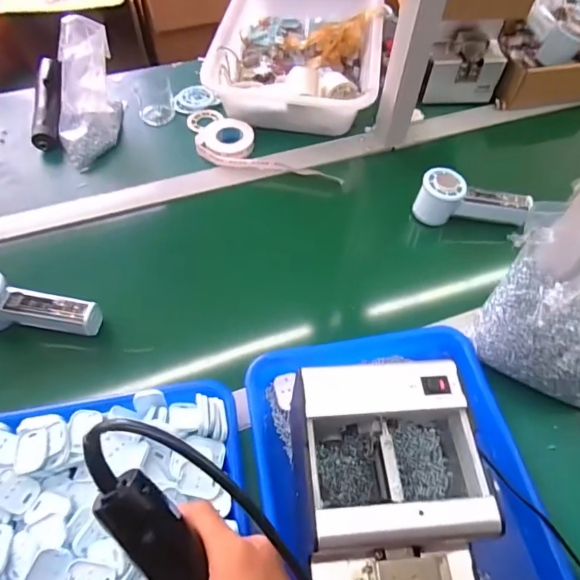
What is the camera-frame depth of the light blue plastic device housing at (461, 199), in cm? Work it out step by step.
Edges: (419, 189), (524, 224)
Real size across the line of sight ≈ 15.3 cm
Size in pixels = √((524 - 419)² + (224 - 189)²) = 111 px
Focal length ≈ 450 px
Depth = focal length · real size / size in pixels = 450 · 15.3 / 111 = 62.0 cm
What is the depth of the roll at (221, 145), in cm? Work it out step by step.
Edges: (194, 142), (254, 142)
Real size across the line of sight ≈ 9.2 cm
Size in pixels = 254 - 194 = 60 px
Depth = focal length · real size / size in pixels = 450 · 9.2 / 60 = 69.0 cm
